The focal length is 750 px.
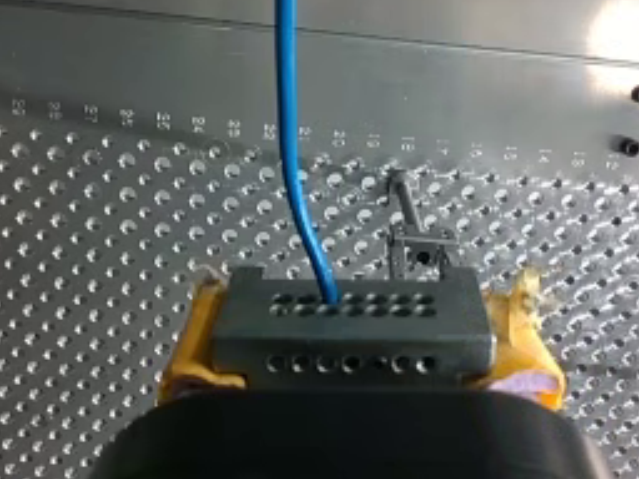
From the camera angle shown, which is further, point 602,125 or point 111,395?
point 111,395

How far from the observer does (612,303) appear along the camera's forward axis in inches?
18.22

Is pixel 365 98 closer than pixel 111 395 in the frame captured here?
Yes

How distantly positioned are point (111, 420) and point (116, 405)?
0.040 feet

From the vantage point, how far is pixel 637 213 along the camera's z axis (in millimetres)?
442

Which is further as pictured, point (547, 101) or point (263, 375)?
point (547, 101)

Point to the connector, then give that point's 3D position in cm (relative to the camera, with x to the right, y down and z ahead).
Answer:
(348, 323), at (0.4, 1.3, 11.6)

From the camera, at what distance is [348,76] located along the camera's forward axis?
420 millimetres

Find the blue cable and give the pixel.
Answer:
(290, 111)

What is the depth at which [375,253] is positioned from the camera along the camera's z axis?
1.492 ft

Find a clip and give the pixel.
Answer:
[423, 258]

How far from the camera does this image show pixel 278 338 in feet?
0.373

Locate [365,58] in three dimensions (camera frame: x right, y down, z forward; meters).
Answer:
(0.026, -0.100, 0.416)

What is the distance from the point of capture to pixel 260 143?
0.434 metres

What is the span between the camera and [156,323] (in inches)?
18.70

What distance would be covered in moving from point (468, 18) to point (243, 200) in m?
0.163

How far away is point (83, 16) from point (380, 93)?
165mm

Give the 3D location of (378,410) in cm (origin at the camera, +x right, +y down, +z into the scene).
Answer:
(0.7, 2.0, 8.5)

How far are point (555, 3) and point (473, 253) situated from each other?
14.8 centimetres

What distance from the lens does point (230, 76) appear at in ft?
1.384
